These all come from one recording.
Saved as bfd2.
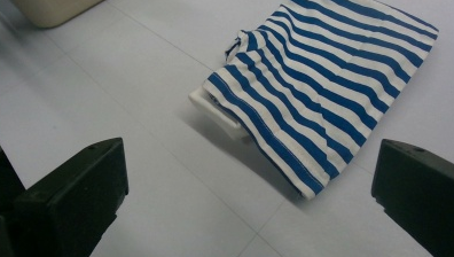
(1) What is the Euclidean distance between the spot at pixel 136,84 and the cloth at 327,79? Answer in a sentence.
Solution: The cloth at 327,79 lies at a distance from the spot at pixel 136,84 of about 19cm.
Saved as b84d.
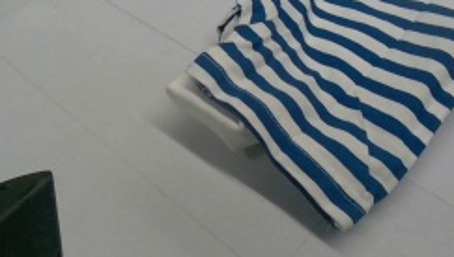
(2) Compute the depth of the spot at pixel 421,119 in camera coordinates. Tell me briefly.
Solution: The spot at pixel 421,119 sits 22cm from the camera.
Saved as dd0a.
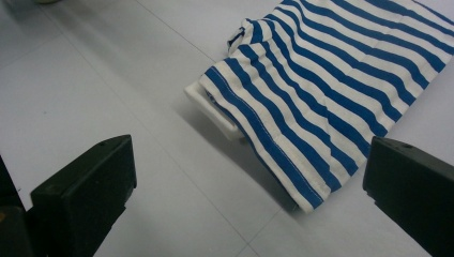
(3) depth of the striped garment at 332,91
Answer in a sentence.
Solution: The distance between the lens and the striped garment at 332,91 is 18cm.
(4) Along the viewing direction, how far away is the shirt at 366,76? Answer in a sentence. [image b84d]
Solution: Along the camera's viewing axis, the shirt at 366,76 is 24cm out.
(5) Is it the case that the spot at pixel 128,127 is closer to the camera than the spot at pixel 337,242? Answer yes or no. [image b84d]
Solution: No.
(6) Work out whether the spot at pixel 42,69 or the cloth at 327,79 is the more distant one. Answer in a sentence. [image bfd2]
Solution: As for the spot at pixel 42,69 and the cloth at 327,79, the farther away is the spot at pixel 42,69.
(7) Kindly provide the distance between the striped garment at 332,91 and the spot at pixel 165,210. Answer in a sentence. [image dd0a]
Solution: The estimated distance from the spot at pixel 165,210 to the striped garment at 332,91 is 16cm.
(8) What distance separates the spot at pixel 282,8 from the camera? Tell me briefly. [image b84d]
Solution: The depth of the spot at pixel 282,8 is 27cm.
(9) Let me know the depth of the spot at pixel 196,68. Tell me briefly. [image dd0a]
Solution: The spot at pixel 196,68 is at a depth of 23cm.
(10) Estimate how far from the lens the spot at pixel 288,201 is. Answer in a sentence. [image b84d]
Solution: The camera sees the spot at pixel 288,201 at a depth of 22cm.
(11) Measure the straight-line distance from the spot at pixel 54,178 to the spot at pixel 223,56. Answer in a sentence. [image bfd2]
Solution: The spot at pixel 54,178 and the spot at pixel 223,56 are 23cm apart.
